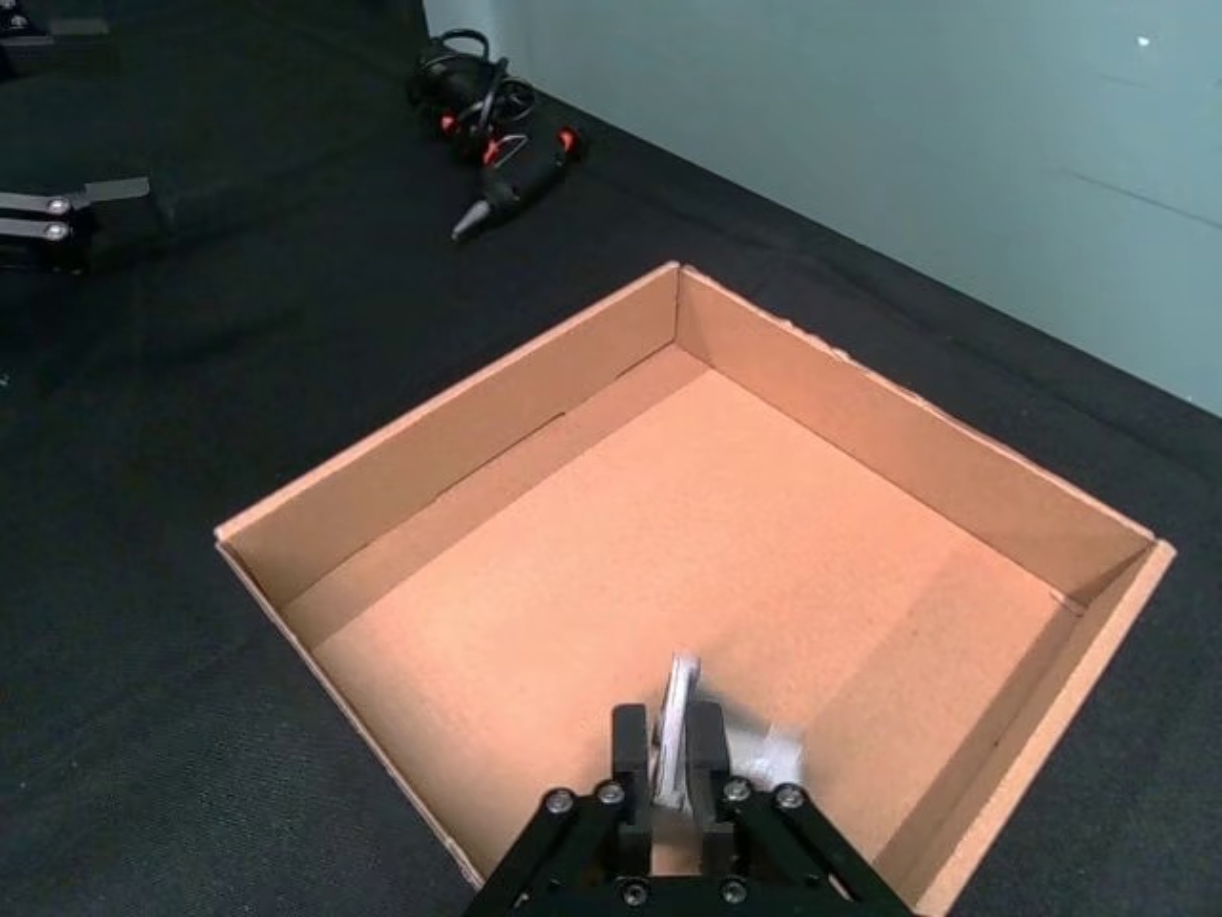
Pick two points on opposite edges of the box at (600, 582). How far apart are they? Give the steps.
True size ~ 20.2 cm
Edges: (361, 443), (1005, 818)
Size in the image = sqrt((1005 - 361)**2 + (818 - 443)**2) = 745 px
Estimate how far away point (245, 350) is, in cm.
33.0
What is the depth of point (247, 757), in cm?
21.3
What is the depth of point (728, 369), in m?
0.32
